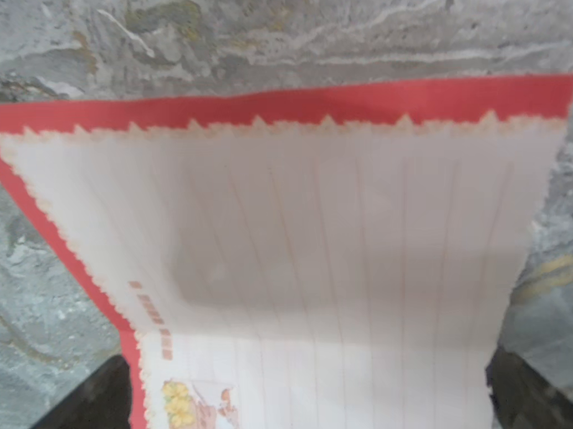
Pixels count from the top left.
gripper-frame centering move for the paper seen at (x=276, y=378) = left 0.014 meters and down 0.029 meters
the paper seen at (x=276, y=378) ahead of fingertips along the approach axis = 0.020 meters
